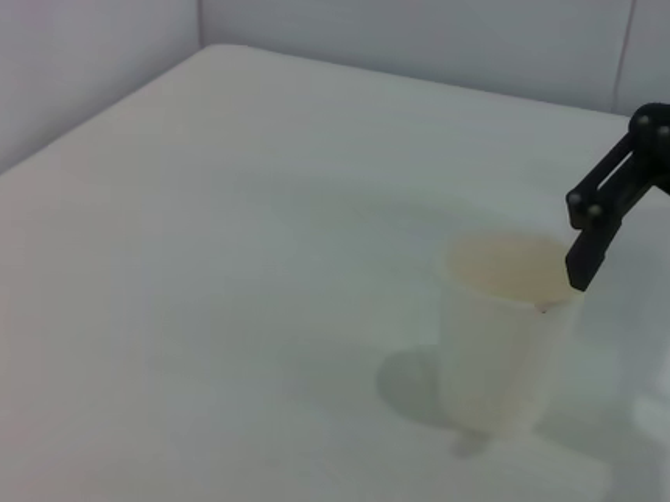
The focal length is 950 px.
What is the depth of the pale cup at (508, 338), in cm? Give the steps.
Physical size ≈ 10.0 cm
Edge pixels: (501, 438), (517, 228)
Size in the image = √((517 - 501)² + (438 - 228)²) = 211 px
Distance = focal length × physical size / size in the image = 950 × 10.0 / 211 = 45.0 cm
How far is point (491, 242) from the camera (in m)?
0.450
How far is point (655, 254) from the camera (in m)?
0.627
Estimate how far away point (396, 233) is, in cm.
61.3
